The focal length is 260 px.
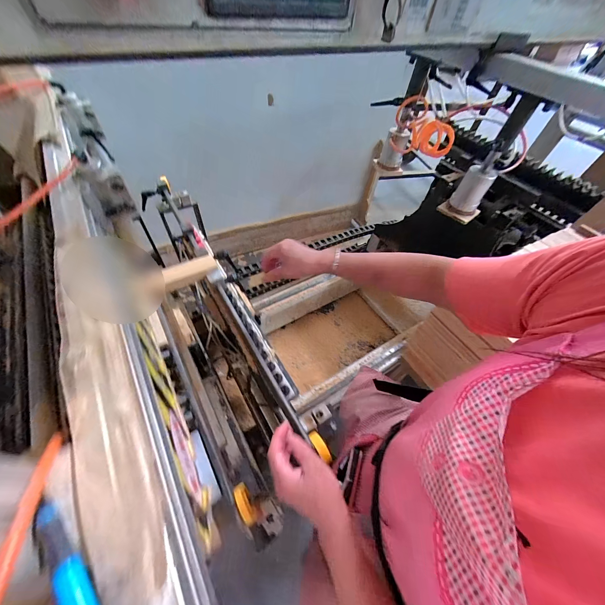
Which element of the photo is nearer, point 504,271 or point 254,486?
point 504,271

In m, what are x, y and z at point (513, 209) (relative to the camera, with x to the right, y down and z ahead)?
(0.922, -0.404, 1.118)

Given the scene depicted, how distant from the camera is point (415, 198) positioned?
240.4 centimetres

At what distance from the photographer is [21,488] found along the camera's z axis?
0.152 meters

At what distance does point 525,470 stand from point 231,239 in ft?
5.775

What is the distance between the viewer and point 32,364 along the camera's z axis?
0.342m

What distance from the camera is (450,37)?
1.622 feet

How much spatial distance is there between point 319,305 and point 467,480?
143.1cm

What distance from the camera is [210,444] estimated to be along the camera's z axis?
416 millimetres

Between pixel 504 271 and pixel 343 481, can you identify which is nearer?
pixel 504 271

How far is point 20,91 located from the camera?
1.574ft

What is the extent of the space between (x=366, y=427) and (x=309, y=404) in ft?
1.898

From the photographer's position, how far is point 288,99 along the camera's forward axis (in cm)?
100.9

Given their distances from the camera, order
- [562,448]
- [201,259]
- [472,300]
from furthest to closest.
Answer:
[201,259] > [472,300] > [562,448]

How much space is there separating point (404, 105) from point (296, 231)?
4.186 feet

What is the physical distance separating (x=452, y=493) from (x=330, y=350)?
1367mm

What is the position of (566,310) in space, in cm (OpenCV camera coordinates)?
(22.0, 0.7, 21.3)

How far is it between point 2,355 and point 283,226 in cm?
165.3

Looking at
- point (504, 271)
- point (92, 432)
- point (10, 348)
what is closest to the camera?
point (92, 432)

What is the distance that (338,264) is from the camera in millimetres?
456

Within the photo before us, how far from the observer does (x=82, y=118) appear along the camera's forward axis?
54.0cm

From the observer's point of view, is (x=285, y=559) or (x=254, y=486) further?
(x=285, y=559)

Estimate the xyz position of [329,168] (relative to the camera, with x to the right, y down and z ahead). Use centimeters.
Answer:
(17.8, -87.7, 167.4)
